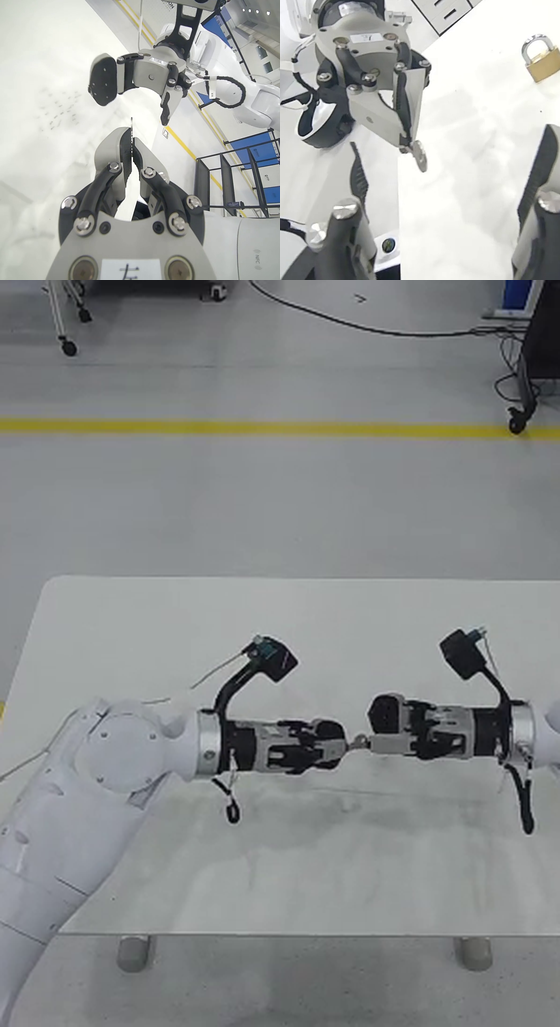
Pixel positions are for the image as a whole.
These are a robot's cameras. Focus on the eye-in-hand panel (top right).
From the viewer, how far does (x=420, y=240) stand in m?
0.34

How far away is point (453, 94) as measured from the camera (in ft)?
1.51

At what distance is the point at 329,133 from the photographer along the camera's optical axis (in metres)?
2.16

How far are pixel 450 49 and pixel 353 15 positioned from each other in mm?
379

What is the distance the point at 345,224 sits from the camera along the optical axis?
0.270 ft

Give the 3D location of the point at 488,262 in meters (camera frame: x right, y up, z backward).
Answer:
(0.072, -0.124, -0.258)

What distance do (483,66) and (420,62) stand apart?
266mm

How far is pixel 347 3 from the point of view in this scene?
0.744ft

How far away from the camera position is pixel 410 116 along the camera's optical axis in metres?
0.17

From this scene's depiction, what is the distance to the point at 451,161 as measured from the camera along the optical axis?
14.80 inches

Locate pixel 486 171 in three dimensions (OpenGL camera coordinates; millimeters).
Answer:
(86, -39, -321)

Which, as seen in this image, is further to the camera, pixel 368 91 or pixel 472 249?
pixel 472 249

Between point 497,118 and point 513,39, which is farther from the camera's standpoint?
point 513,39

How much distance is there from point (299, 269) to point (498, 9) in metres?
0.57

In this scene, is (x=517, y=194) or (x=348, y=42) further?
(x=517, y=194)

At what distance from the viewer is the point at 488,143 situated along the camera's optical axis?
0.34 m

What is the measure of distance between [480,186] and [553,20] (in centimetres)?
28.7
